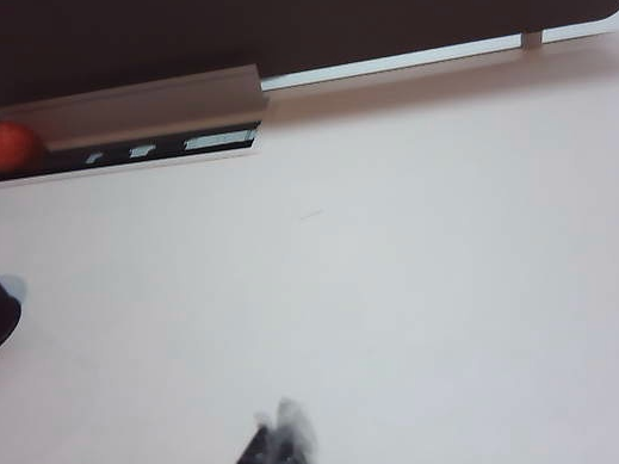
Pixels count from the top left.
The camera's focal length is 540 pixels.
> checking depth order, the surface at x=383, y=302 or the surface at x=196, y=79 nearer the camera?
surface at x=383, y=302
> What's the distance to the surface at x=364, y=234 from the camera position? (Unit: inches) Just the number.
17.5
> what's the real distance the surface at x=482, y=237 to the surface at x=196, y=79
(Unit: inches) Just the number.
16.4
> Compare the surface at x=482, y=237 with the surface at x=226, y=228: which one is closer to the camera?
surface at x=482, y=237
